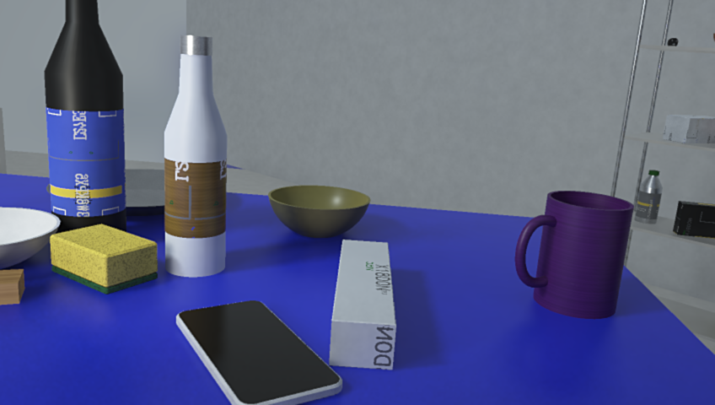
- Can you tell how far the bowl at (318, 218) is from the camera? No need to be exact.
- The bowl at (318, 218) sits 73 centimeters from the camera.
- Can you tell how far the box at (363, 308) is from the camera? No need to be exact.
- The box at (363, 308) sits 48 centimeters from the camera.
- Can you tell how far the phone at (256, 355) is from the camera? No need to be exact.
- The phone at (256, 355) sits 46 centimeters from the camera.
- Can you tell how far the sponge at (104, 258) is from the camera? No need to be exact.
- The sponge at (104, 258) sits 56 centimeters from the camera.
